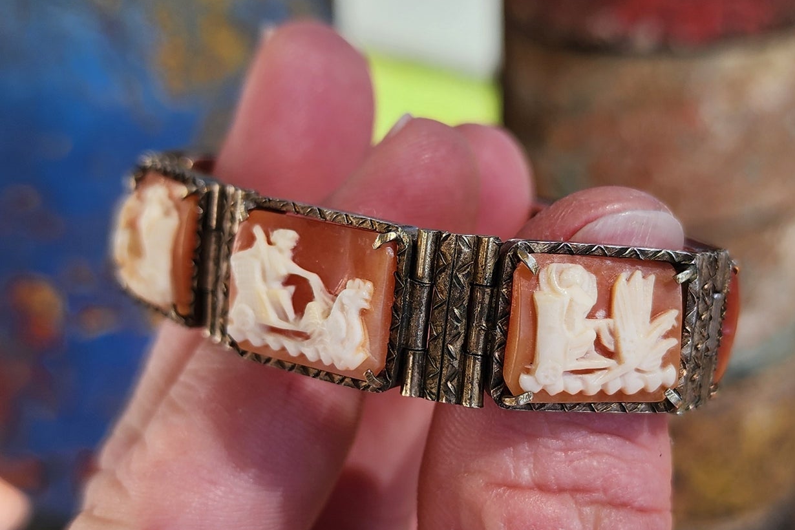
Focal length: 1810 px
Q: How long is the cameo bracelet at (426, 301) in reality (cm)? Leave out the unit.
A: 6.3
Q: I'm curious how wide the cameo bracelet at (426, 301) is. (Unit: cm) Leave out the unit.
A: 1.6
